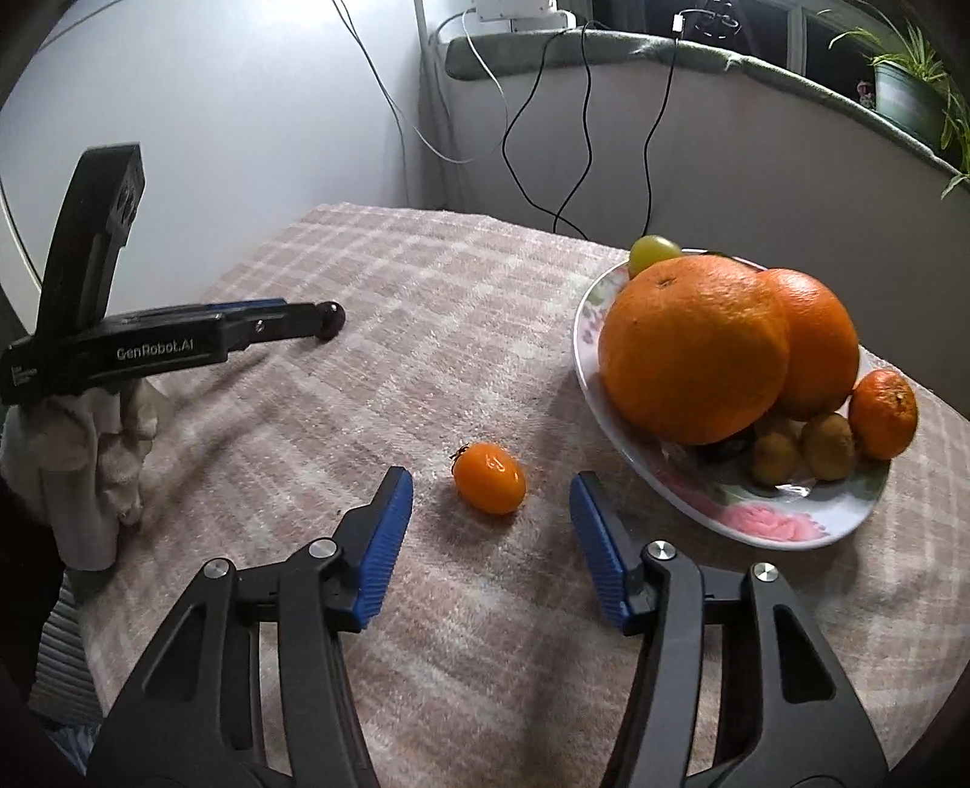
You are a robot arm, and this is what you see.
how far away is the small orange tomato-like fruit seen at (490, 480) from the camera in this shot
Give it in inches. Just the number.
5.1

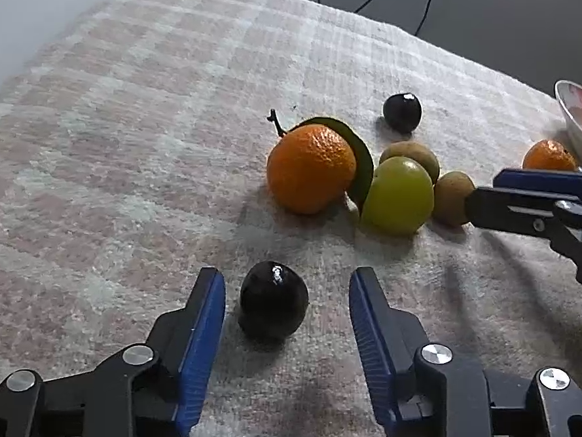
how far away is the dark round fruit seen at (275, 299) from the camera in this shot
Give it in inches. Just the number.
4.7

